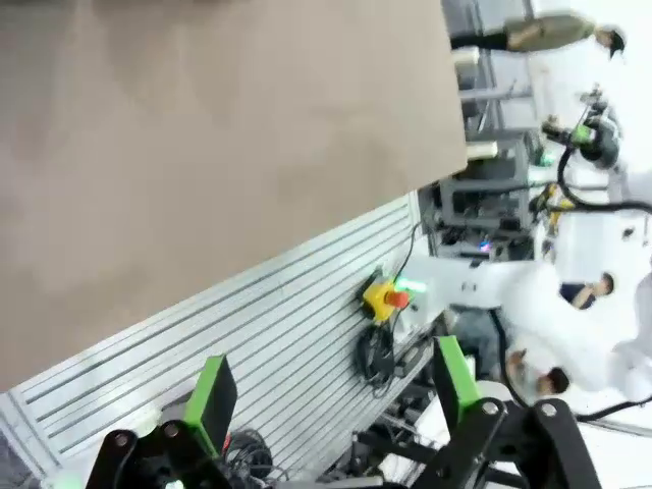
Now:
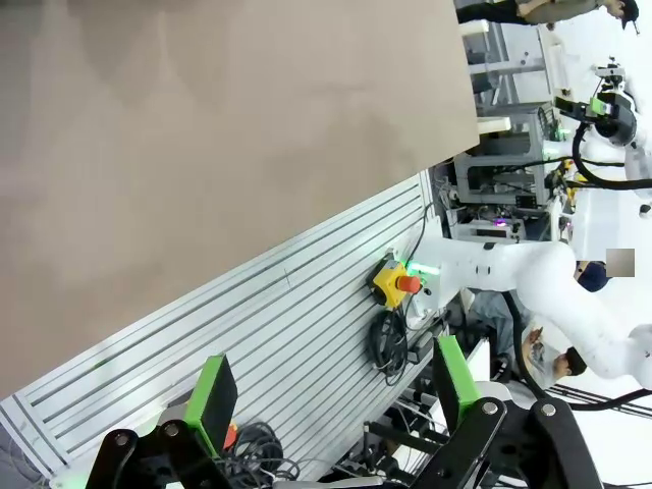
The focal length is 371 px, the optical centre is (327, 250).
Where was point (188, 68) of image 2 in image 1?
[203, 80]
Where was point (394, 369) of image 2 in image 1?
[381, 382]
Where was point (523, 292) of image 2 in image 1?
[508, 309]
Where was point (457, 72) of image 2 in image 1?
[448, 98]
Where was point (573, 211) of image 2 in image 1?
[556, 235]
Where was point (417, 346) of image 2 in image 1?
[403, 361]
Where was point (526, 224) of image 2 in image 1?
[509, 248]
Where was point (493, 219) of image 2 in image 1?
[476, 242]
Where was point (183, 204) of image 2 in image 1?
[193, 209]
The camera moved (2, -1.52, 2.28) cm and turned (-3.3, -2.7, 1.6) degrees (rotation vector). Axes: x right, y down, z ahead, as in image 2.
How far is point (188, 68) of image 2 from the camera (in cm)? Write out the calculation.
In image 1: (203, 80)
Lens distortion: too large to triangulate
Estimated depth: about 34.5 cm
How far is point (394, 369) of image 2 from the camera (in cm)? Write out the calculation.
In image 1: (381, 382)
Lens distortion: too large to triangulate
Estimated depth: about 87.2 cm
